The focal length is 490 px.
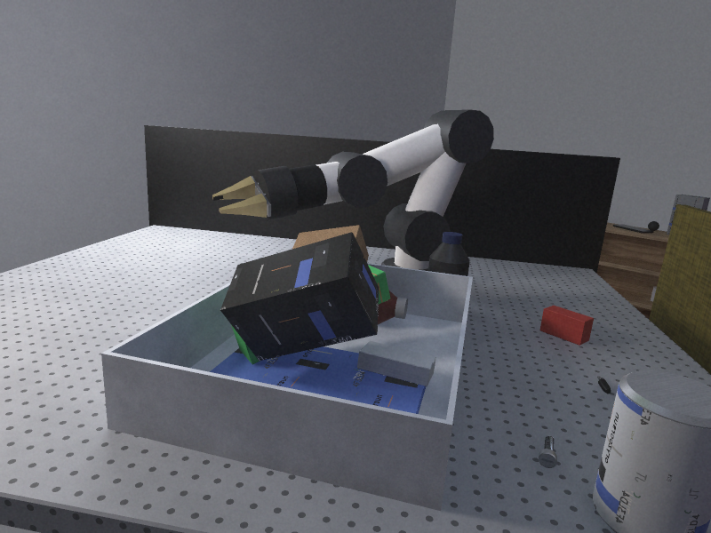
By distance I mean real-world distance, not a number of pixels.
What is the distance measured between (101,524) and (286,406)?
0.499 feet

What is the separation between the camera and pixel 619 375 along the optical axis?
609mm

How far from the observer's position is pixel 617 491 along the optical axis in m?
0.353

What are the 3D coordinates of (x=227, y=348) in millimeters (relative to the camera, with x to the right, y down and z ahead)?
(-159, 102, 605)

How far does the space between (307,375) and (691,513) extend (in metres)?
0.344

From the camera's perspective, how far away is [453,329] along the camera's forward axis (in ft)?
2.338

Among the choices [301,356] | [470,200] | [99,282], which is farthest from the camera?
[470,200]

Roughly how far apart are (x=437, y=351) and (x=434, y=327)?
0.268 feet

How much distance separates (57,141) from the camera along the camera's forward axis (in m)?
2.432

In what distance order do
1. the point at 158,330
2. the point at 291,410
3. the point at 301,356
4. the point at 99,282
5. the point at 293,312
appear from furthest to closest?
the point at 99,282 → the point at 301,356 → the point at 158,330 → the point at 293,312 → the point at 291,410

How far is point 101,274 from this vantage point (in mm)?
863

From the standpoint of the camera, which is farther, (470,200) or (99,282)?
(470,200)

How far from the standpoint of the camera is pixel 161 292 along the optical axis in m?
0.791

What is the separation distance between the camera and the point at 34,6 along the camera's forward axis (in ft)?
7.343

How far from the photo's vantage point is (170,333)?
50.6 cm

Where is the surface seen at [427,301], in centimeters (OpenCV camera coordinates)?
(11.1, 5.4, 74.6)

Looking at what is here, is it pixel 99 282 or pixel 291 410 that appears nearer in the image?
pixel 291 410

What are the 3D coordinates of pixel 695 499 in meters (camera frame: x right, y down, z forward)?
(0.227, 0.156, 0.326)

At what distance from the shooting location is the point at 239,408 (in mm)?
396

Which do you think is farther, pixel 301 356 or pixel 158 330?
pixel 301 356

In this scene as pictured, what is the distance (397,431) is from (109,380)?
0.255 m

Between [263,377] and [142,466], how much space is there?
5.74 inches

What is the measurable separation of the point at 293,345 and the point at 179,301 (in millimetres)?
349
